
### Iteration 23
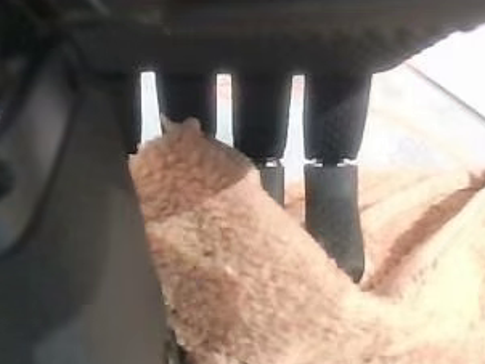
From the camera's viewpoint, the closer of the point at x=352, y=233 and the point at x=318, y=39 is the point at x=318, y=39.
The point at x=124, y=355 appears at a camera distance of 2.6in.
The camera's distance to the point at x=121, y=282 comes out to 2.5in.
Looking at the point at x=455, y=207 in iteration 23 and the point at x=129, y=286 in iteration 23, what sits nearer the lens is the point at x=129, y=286 in iteration 23.

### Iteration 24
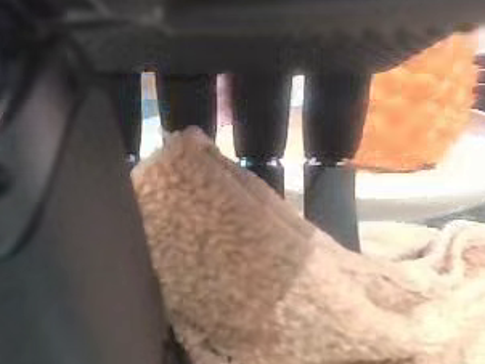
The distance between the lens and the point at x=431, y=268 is 5.7in.
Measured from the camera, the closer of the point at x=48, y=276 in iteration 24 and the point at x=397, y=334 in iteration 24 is the point at x=48, y=276 in iteration 24.

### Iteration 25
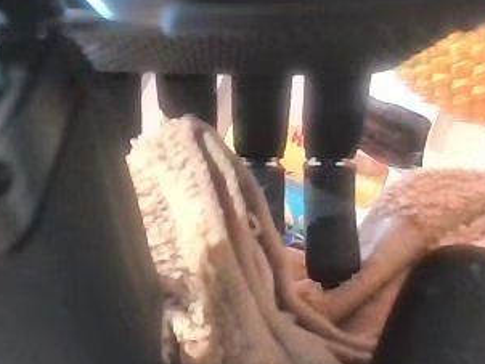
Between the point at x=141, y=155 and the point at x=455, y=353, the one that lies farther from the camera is the point at x=141, y=155.
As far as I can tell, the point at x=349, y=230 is 4.9in from the camera.
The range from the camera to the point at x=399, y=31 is 2.5in.

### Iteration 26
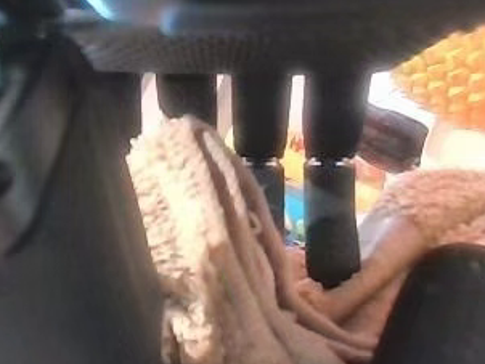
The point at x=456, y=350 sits 2.7in from the camera.
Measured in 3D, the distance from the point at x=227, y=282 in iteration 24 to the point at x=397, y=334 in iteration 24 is 1.6in.
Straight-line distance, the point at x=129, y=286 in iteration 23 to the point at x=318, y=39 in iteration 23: 1.8in.
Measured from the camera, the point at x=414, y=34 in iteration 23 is 2.6in away.
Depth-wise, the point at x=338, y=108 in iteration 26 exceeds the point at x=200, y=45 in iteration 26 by 2.3in.
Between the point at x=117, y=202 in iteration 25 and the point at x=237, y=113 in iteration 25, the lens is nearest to the point at x=117, y=202 in iteration 25.
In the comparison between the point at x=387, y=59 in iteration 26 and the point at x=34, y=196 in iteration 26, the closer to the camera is the point at x=34, y=196 in iteration 26.
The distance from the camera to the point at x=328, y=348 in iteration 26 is 3.7in.
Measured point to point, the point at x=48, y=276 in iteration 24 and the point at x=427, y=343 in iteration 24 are 3.4in apart.
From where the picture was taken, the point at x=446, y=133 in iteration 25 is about 16.7in away.
